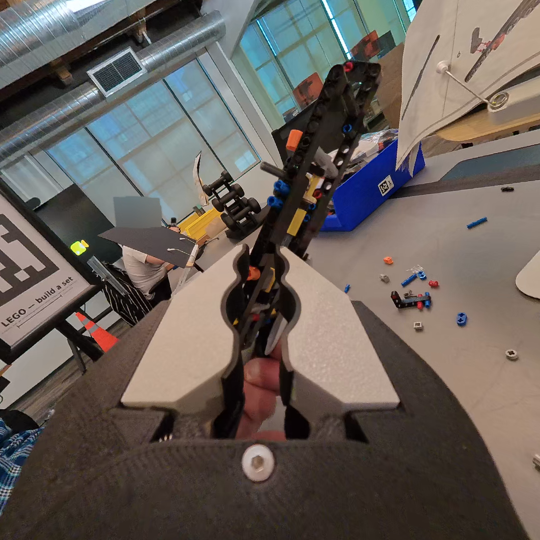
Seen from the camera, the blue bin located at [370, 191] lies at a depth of 61.7 centimetres.
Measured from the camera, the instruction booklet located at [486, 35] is 22.7 centimetres away.
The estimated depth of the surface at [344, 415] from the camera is 6.2 centimetres.
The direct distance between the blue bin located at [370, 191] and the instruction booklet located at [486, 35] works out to 39.4 centimetres.
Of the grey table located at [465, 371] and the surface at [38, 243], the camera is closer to the grey table located at [465, 371].
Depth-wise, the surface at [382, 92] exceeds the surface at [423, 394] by 306.4 centimetres.
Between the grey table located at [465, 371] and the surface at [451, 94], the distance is 25.4 centimetres.
